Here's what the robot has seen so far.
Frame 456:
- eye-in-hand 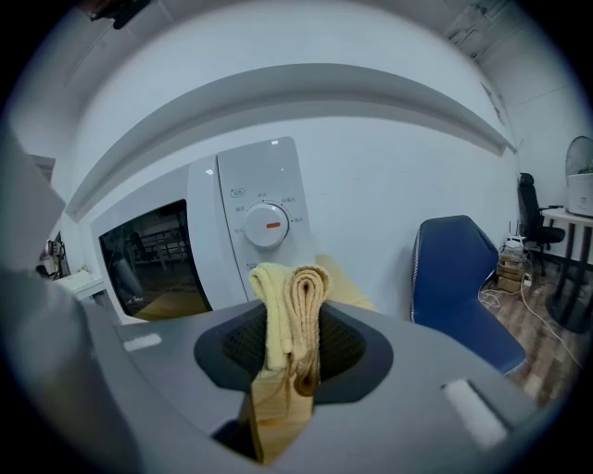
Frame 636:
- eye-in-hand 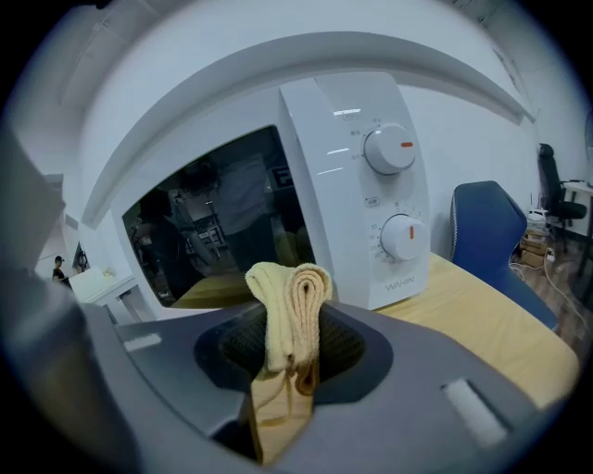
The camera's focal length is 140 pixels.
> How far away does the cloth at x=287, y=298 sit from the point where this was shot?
Roughly 0.094 m from the viewpoint.
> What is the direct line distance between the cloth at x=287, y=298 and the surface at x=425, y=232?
Estimated: 0.125 m.
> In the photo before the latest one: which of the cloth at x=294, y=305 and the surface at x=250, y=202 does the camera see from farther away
I'd go with the surface at x=250, y=202.
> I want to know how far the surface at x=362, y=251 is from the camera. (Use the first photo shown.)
About 0.571 m from the camera.
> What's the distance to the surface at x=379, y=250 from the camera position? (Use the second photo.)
0.118 m from the camera.
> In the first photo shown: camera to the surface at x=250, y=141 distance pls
0.511 m or so.
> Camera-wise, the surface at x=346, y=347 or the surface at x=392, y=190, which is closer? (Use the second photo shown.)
The surface at x=346, y=347, I think.
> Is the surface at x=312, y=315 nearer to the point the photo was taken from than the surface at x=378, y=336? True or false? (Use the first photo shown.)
false
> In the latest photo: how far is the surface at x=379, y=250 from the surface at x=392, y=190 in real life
Around 0.055 m.
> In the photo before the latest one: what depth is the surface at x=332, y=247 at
0.566 m from the camera.
